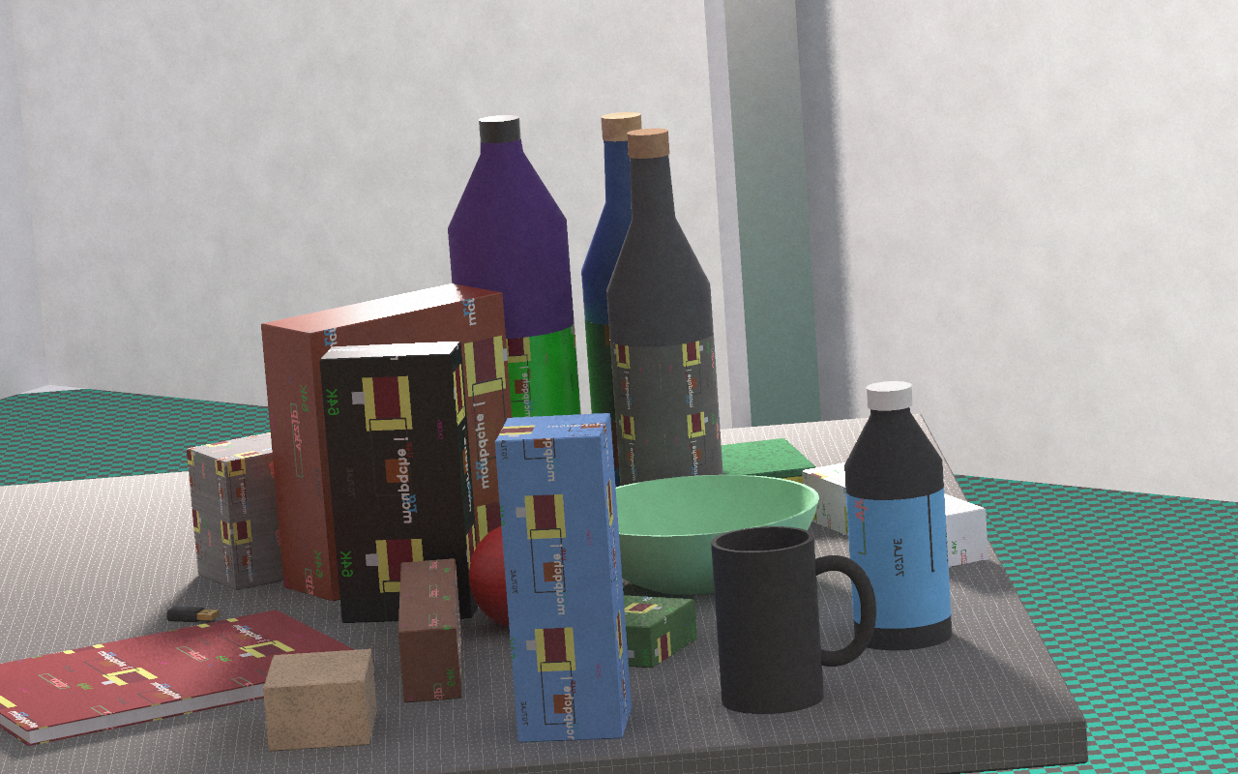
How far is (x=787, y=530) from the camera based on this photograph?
2789 millimetres

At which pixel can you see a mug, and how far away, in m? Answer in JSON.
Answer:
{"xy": [778, 618], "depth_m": 2.743}

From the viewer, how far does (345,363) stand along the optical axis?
3003 mm

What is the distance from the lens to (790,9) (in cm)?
607.9

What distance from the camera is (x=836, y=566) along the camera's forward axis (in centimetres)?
276.2

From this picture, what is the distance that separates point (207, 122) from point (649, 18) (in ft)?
3.099

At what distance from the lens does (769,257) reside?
6150 millimetres

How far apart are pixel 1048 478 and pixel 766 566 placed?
12.003ft

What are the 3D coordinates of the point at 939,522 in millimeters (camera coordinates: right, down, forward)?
(211, 89, 2875)

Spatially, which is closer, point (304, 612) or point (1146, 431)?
point (304, 612)

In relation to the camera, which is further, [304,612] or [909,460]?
[304,612]

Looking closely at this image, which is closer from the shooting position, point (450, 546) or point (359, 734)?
point (359, 734)

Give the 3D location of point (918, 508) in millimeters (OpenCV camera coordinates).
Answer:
(196, 79, 2860)

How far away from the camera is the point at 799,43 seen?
21.190 feet

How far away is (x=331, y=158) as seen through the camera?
7.062m

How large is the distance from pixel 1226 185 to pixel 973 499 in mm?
597

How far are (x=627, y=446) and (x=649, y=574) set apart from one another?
183mm

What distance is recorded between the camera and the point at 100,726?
2.824 metres
